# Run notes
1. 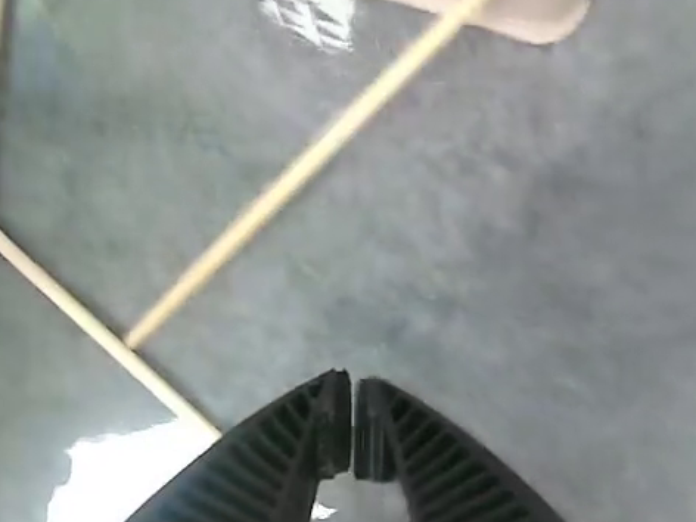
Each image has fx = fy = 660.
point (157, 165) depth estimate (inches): 9.9
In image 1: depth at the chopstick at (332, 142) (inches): 9.5
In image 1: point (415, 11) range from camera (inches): 9.7
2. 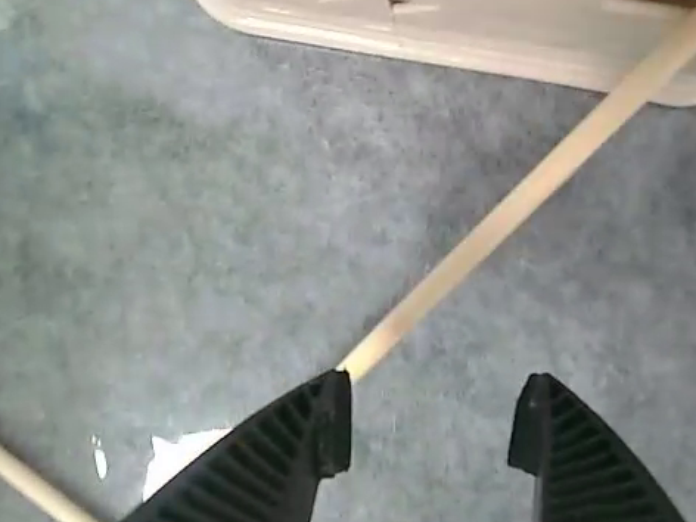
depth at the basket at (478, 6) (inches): 5.1
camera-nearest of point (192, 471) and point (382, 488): point (192, 471)
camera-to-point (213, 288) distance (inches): 7.3
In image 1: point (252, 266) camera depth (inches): 9.8
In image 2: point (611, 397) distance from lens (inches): 6.7
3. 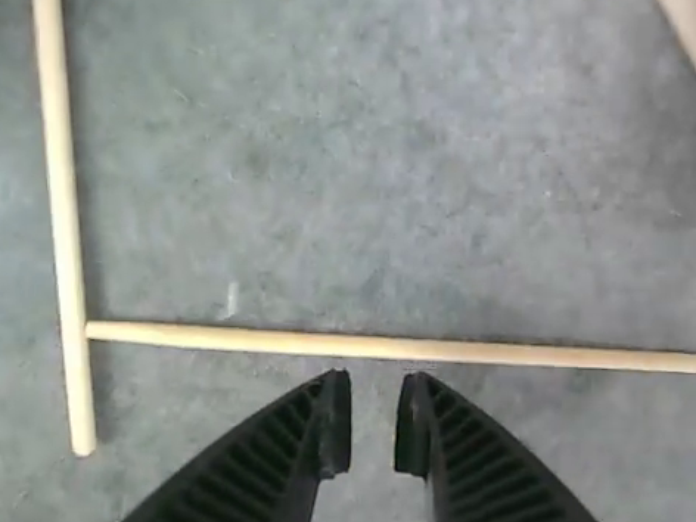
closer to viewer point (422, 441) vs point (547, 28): point (422, 441)
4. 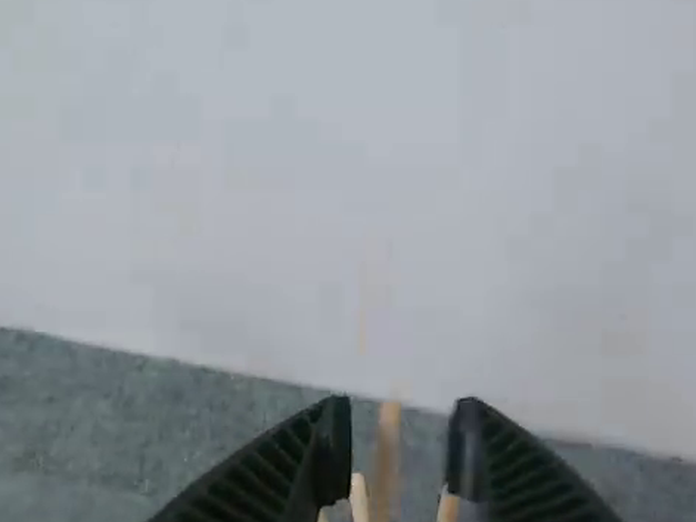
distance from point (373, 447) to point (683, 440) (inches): 8.2
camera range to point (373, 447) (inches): 16.5
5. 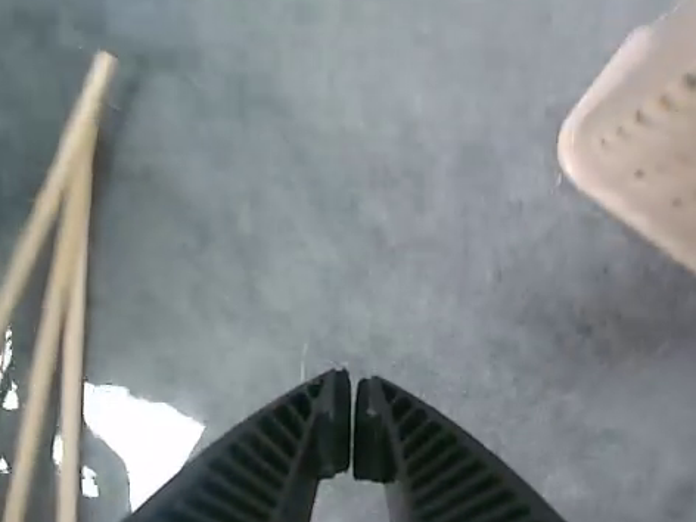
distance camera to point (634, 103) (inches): 7.0
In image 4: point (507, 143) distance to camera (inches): 13.2
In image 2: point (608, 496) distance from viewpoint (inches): 3.5
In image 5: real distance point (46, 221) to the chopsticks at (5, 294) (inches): 1.2
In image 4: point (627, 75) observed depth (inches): 11.9
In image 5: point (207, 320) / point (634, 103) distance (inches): 6.2
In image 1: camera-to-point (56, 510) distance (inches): 9.9
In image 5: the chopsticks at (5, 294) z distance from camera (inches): 9.7
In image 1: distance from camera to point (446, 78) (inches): 9.7
